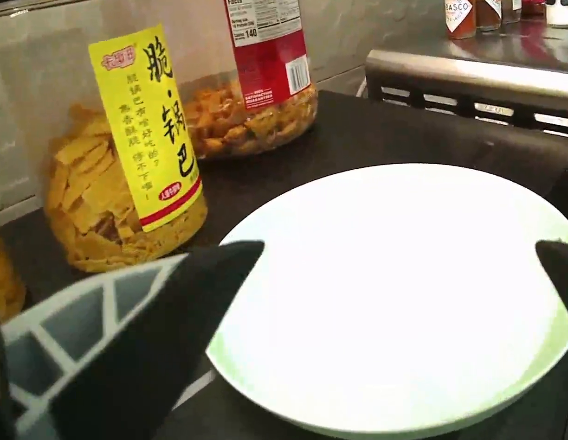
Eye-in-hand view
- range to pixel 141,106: 25 centimeters
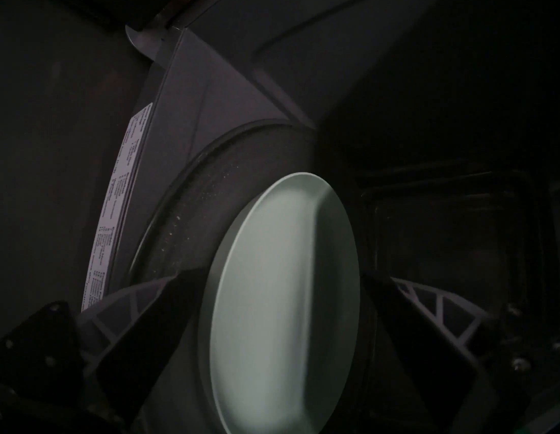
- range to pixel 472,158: 26 centimeters
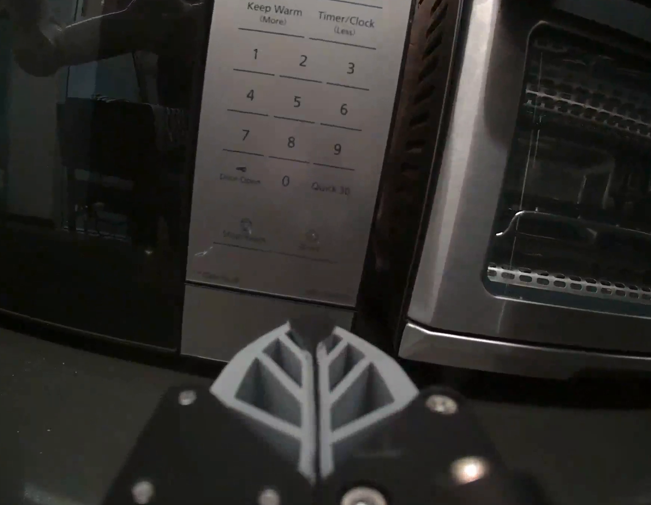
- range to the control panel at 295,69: 15 centimeters
